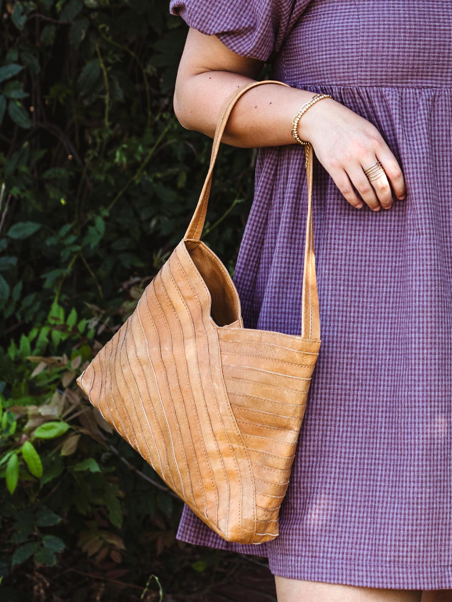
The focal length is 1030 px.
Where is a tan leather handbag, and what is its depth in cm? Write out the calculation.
Pixel: (211, 383)
Edges: (225, 538), (232, 95)
Apparent size = sqrt((232 - 225)**2 + (538 - 95)**2) = 443 px
True size ~ 54.0 cm
Depth = focal length * true size / apparent size = 1030 * 54.0 / 443 = 125.6 cm
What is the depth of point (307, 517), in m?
1.28
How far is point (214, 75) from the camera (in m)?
1.37
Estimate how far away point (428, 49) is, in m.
1.30
